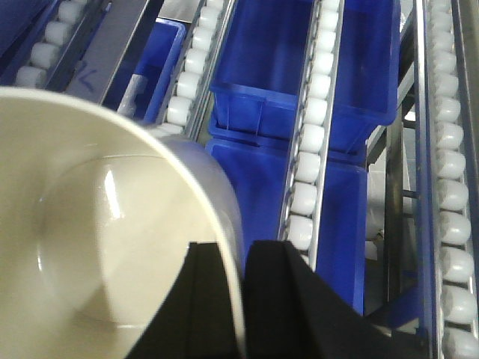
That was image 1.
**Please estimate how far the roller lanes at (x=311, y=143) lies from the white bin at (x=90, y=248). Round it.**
11 inches

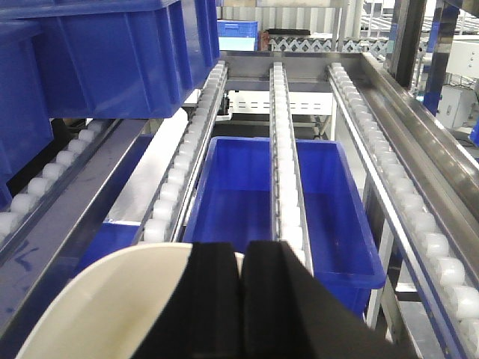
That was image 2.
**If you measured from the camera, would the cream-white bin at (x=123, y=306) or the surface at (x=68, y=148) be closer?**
the cream-white bin at (x=123, y=306)

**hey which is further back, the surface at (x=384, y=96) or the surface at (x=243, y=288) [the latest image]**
the surface at (x=384, y=96)

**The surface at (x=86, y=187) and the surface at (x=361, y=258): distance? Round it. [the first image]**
25 inches

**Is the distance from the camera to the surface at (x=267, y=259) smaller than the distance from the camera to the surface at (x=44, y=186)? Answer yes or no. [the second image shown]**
yes

